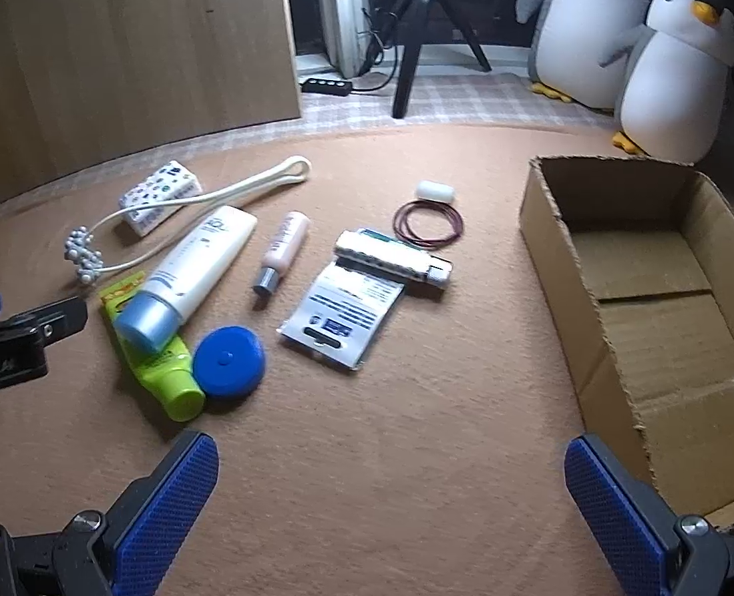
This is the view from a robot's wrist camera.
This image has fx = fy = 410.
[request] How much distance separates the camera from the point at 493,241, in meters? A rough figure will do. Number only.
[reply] 0.30
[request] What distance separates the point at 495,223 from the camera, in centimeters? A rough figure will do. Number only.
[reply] 32
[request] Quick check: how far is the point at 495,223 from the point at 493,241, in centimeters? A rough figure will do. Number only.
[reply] 2
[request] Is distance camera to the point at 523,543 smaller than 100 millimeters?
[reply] No
